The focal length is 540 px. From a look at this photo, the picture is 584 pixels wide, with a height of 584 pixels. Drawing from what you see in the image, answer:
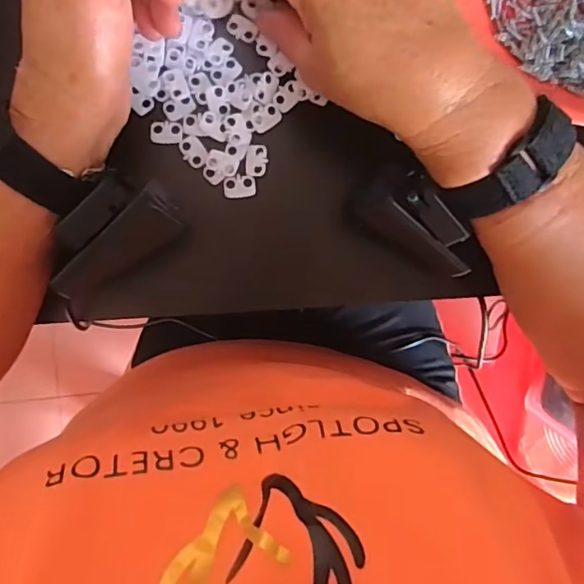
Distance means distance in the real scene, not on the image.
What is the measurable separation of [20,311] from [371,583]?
20.4cm

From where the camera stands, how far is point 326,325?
0.469m

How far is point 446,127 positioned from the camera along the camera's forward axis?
25.3 centimetres

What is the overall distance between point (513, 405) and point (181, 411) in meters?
0.487

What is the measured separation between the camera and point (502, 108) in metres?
0.252

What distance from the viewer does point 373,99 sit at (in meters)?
0.257

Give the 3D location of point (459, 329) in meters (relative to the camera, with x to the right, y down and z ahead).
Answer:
(0.208, 0.044, 0.712)

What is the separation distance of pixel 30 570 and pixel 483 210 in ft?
0.816

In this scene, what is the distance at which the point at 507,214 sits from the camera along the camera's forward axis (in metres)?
0.271

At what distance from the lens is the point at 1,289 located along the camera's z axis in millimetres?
254

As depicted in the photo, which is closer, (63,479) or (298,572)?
(298,572)

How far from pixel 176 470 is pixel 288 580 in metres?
0.069

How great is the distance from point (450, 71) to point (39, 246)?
0.687 feet

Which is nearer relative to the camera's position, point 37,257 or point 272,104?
point 37,257

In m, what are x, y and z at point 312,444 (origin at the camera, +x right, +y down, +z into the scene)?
(0.007, 0.066, 0.248)

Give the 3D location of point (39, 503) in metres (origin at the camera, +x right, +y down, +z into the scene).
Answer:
(-0.102, 0.084, 0.218)

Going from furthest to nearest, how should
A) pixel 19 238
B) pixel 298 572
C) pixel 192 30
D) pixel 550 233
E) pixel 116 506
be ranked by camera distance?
pixel 192 30 > pixel 550 233 > pixel 19 238 > pixel 116 506 > pixel 298 572

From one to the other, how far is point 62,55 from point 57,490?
0.180 meters

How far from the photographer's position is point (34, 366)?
1.010 meters

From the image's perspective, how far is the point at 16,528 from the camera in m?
0.208

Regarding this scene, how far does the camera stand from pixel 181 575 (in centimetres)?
20.2

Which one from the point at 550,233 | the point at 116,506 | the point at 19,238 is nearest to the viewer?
the point at 116,506

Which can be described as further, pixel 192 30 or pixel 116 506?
pixel 192 30
